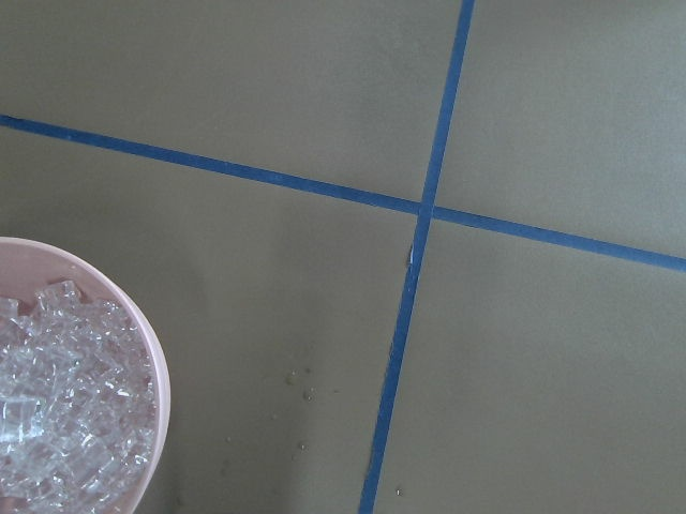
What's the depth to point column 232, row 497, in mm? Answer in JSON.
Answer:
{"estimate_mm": 357}
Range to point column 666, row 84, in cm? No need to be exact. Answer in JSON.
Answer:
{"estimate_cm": 41}
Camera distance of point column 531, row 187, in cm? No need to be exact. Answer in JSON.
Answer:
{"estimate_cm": 39}
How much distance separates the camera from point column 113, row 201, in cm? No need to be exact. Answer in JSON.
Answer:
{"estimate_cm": 39}
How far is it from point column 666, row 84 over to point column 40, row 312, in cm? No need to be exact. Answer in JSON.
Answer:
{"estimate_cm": 51}
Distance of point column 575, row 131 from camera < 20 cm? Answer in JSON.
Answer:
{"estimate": false}
